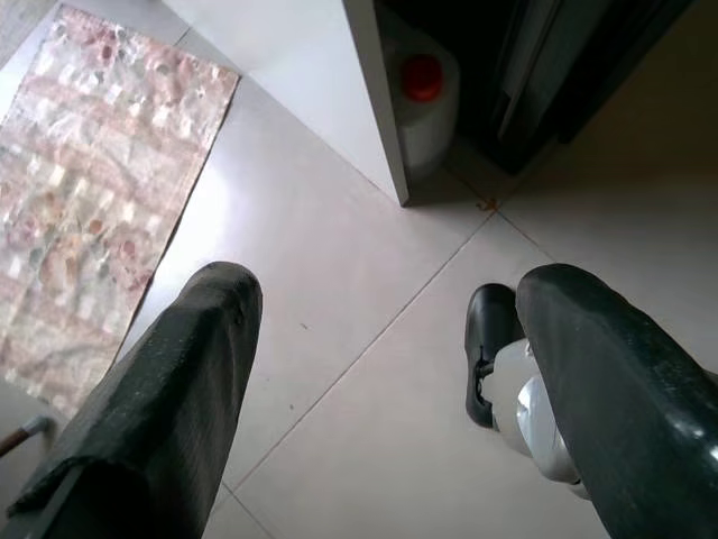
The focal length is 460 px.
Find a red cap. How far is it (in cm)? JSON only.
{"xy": [422, 78], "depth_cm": 44.6}
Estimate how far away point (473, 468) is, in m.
0.637
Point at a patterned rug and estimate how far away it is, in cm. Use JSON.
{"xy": [113, 120], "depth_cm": 76.9}
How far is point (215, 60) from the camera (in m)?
0.739
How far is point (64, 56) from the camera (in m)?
0.796
